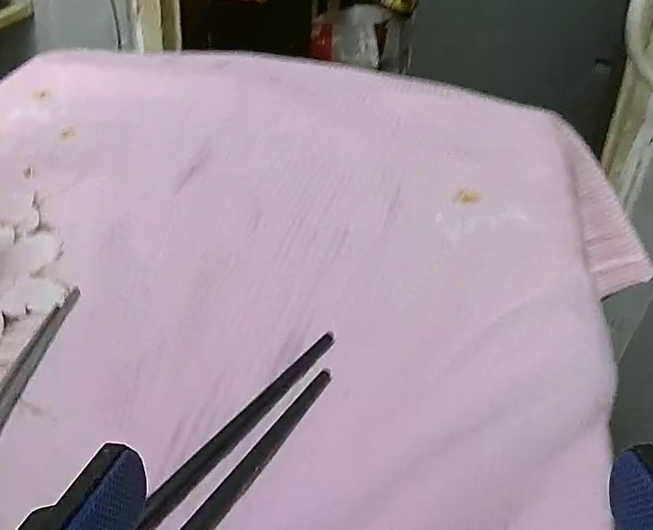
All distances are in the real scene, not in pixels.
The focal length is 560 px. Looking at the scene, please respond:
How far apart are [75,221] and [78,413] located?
0.404 ft

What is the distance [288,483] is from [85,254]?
15.4cm

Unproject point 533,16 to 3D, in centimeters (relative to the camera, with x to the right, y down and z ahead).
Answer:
(37.5, -46.9, 91.0)

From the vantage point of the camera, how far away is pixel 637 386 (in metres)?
0.78

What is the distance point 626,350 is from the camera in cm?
85.7

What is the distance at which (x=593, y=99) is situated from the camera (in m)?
0.98

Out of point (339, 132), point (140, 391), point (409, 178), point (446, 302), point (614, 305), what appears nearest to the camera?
point (140, 391)

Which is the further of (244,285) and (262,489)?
(244,285)

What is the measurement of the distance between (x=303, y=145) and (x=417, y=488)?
223mm

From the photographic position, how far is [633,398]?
77.8 centimetres

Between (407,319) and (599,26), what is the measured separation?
95.1 cm

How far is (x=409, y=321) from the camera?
222mm

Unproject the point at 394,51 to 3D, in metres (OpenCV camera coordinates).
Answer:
(0.196, -0.646, 1.585)

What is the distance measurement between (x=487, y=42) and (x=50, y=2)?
0.78m

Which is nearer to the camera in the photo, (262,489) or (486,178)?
(262,489)

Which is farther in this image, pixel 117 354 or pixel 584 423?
pixel 117 354

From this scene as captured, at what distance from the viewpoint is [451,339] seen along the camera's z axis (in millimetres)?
215

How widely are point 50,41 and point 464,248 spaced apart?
32.64 inches

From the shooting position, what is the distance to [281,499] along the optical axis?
0.530 feet

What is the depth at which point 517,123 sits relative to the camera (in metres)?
0.37

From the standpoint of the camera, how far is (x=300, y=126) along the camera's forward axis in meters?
0.35

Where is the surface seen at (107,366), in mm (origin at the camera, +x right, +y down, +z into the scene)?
(-85, 38, 201)

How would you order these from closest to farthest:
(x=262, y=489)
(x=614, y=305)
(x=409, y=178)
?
(x=262, y=489) < (x=409, y=178) < (x=614, y=305)
